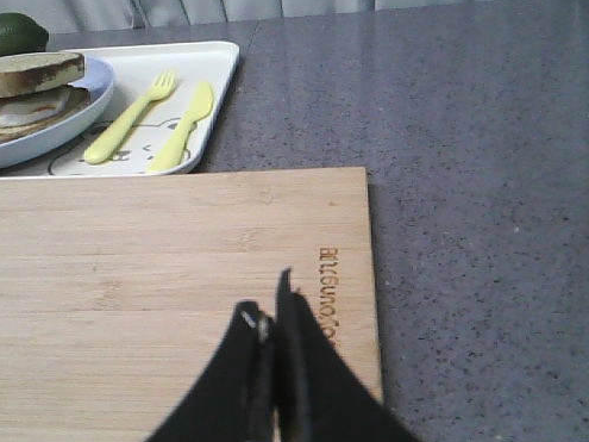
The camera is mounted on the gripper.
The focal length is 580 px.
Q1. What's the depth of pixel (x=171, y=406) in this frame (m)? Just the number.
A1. 0.260

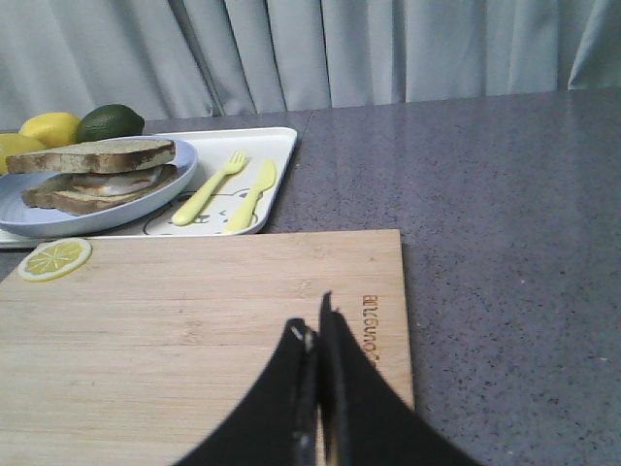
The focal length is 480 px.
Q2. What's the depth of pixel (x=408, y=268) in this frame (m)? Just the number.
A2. 0.379

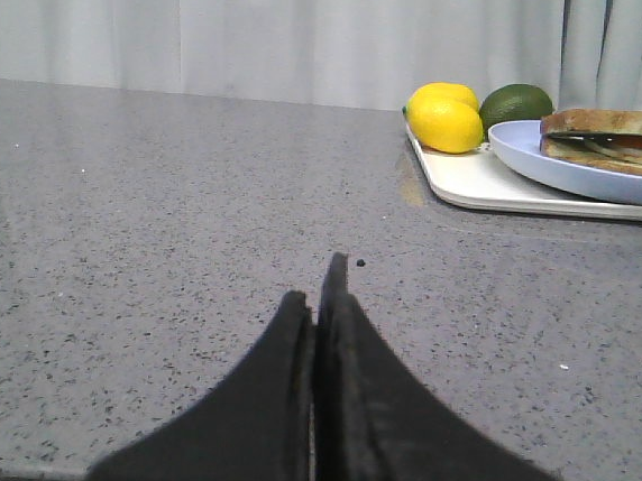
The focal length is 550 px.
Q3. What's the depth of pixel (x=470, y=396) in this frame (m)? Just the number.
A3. 0.239

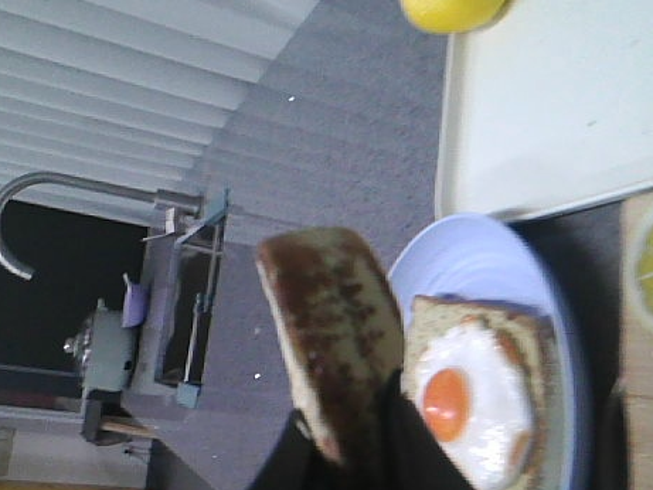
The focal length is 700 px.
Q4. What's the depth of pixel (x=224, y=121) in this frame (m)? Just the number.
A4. 1.275

